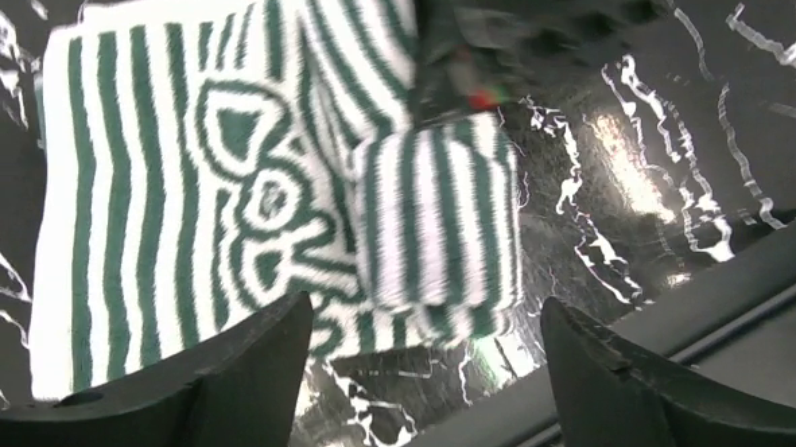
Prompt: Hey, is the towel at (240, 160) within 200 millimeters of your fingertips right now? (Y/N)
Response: Y

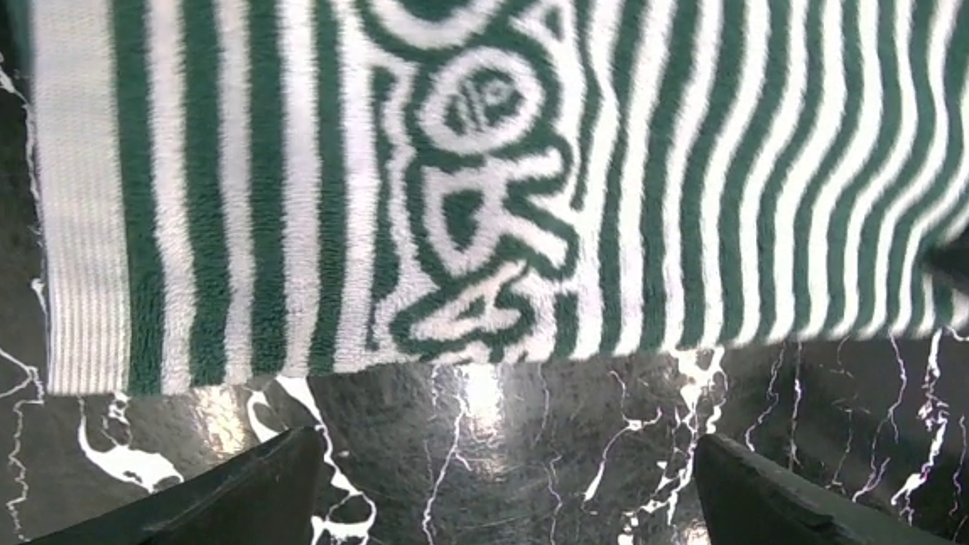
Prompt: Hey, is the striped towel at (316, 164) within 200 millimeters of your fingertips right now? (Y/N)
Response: Y

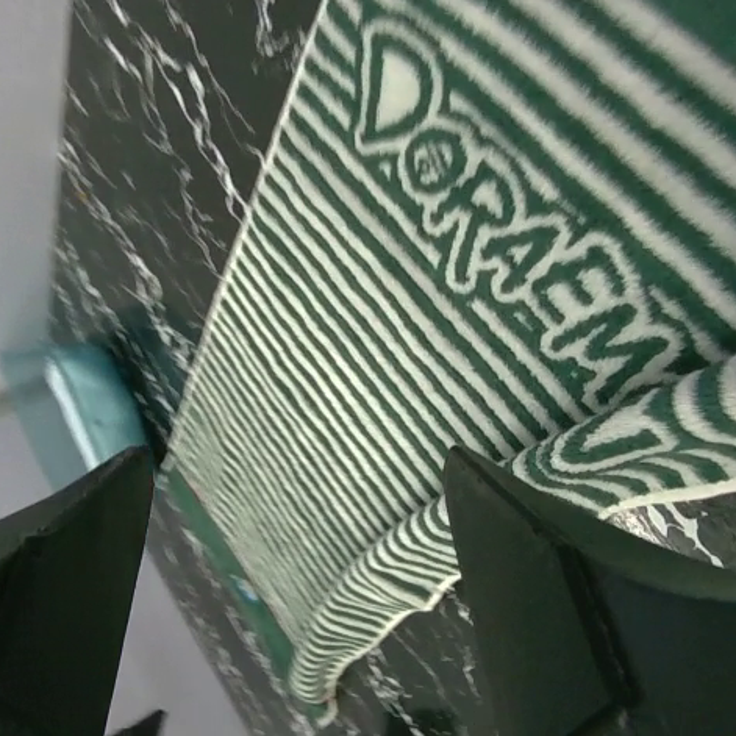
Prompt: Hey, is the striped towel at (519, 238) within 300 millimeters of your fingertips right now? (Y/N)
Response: Y

